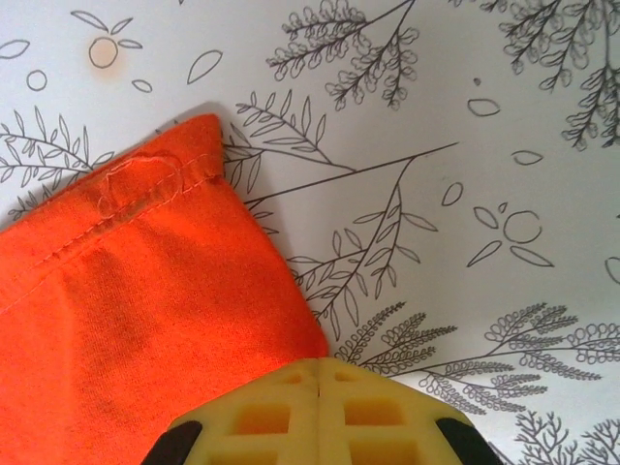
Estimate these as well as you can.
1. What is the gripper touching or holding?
The closed gripper isn't clearly holding anything, though its tips are at or over the edge of the fabric.
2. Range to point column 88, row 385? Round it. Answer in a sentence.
The depth is 11 centimeters.
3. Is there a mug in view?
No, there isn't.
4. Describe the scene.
A bright orange piece of fabric with a stitched hem lies on a white surface printed with black line drawings of leafy branches. Yellow gripper fingers come in from the bottom edge, close to the fabric.
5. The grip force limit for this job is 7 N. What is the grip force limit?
7 N
